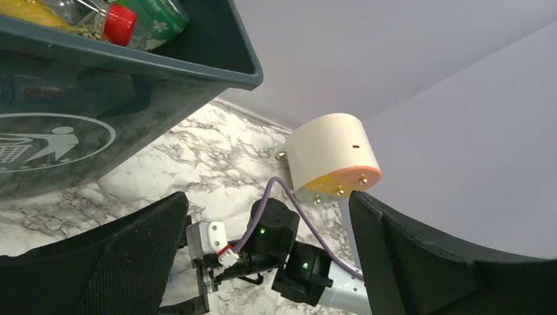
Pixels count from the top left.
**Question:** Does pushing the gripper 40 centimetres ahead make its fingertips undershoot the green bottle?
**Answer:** No

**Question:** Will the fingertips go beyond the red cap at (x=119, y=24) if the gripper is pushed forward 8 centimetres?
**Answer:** No

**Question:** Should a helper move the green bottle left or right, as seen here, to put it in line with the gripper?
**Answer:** Right

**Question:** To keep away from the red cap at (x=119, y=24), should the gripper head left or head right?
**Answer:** Right

